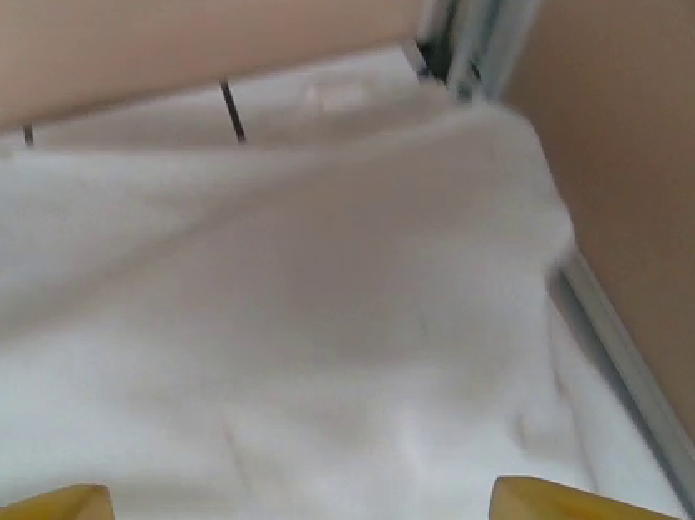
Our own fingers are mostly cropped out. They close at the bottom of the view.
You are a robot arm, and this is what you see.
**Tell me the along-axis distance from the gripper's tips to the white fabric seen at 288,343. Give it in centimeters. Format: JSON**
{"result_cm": 13.3}

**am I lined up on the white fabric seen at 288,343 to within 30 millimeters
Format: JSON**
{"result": false}

